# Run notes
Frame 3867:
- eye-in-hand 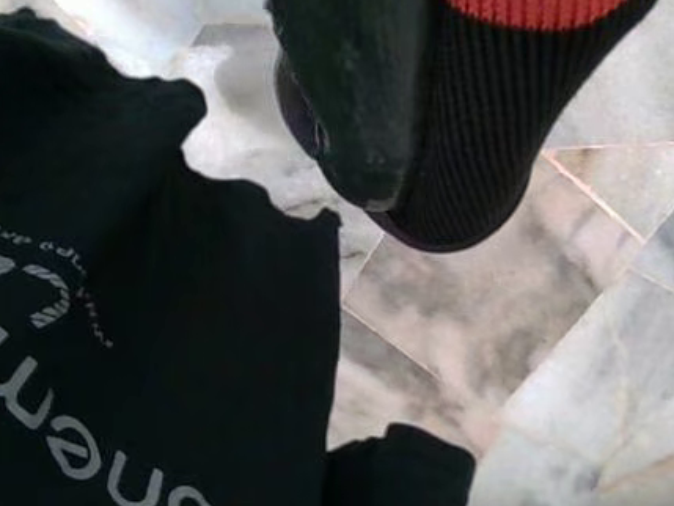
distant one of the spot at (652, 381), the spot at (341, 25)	spot at (652, 381)
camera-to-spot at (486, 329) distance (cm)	85.4
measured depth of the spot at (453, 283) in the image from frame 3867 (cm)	81.9
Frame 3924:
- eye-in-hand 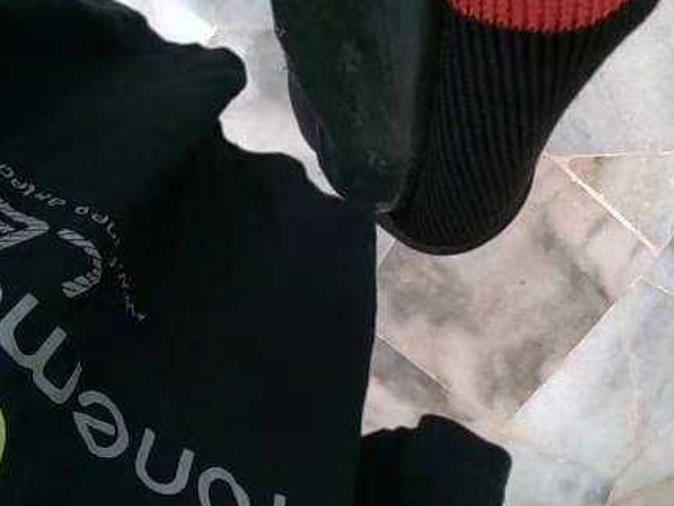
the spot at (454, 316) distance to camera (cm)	82.8
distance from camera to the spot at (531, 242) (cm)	77.5
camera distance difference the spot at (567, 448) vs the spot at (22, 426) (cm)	75.0
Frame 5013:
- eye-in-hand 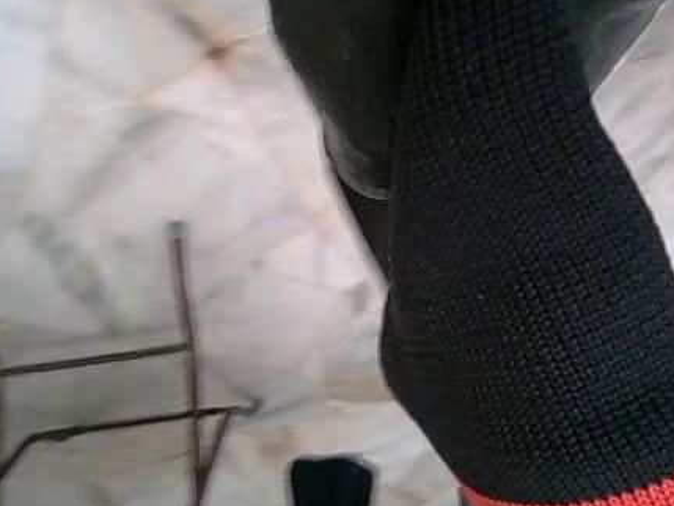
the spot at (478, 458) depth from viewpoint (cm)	6.2
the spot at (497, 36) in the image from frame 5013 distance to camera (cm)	5.2
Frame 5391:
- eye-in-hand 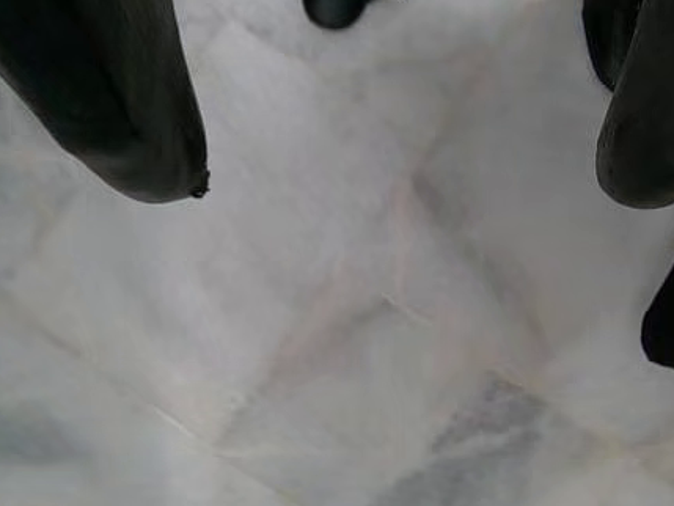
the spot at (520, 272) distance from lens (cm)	66.4
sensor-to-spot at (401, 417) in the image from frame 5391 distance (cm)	67.9
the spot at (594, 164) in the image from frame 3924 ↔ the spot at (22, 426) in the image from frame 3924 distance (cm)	68.5
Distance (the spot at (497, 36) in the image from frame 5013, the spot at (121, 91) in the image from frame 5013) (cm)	98.4
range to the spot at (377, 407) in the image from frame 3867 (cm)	92.0
